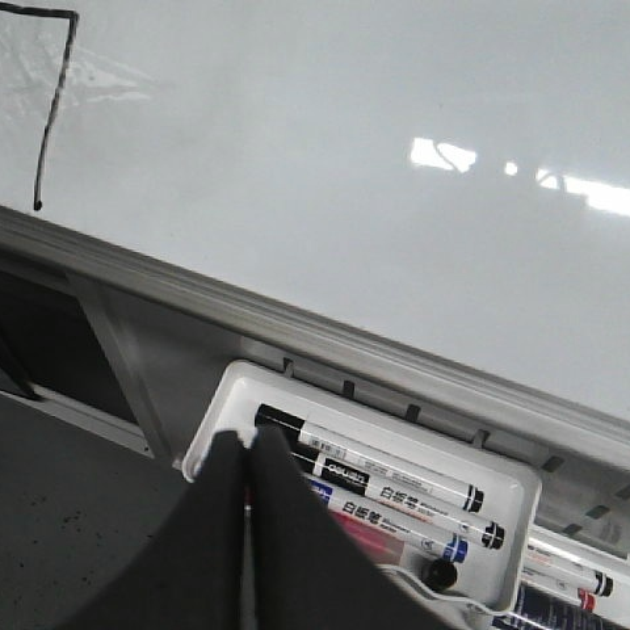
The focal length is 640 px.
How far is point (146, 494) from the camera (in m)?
1.077
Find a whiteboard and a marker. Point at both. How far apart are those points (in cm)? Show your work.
Whiteboard: pixel (432, 176), depth ~ 23.9 cm
Marker: pixel (458, 492), depth ~ 37.8 cm
Gap across the image ~ 16.7 cm
Depth gap = 37.8 - 23.9 = 13.9 cm
Straight-line distance = sqrt(gap across the image**2 + depth gap**2) = sqrt(16.7**2 + 13.9**2) = 21.7 cm
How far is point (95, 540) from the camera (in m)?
1.039
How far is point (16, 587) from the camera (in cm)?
100.8
